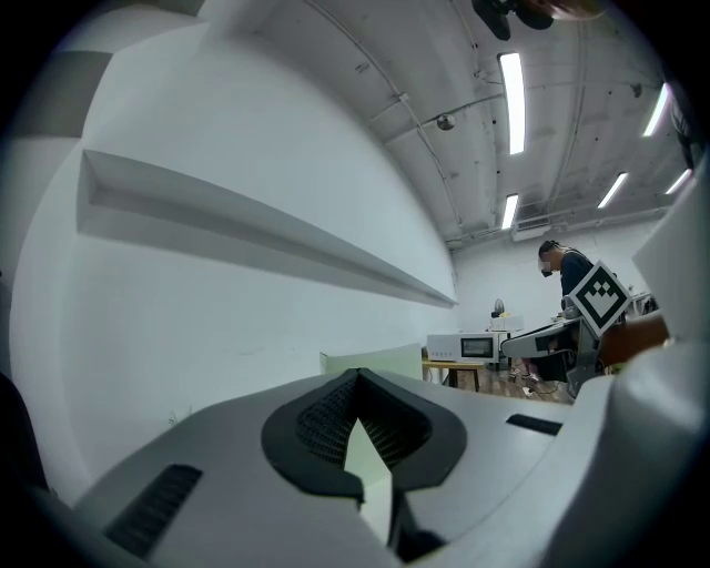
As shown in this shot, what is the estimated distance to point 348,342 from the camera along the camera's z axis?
33.00 inches

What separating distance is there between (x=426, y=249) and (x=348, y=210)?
4.912 feet

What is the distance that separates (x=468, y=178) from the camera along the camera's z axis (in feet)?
7.50

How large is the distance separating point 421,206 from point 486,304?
3597mm

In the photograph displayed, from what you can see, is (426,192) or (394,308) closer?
(394,308)

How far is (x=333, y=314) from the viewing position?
2.596ft

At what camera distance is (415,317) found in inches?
65.68

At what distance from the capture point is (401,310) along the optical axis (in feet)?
4.64

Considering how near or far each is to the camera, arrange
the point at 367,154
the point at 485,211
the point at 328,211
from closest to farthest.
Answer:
the point at 328,211 < the point at 367,154 < the point at 485,211

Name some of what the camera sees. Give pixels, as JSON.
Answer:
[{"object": "green panel", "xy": [377, 358]}]

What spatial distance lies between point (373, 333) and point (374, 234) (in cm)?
60.1

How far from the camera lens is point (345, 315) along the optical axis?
85.8 centimetres

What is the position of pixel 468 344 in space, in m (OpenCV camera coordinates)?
(0.959, 0.507, 1.215)

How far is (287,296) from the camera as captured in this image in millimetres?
622

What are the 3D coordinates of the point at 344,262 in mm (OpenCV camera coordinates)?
(-60, -125, 926)

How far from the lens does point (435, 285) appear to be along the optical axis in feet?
6.47

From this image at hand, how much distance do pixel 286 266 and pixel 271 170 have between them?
35.9 cm

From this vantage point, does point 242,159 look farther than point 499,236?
No
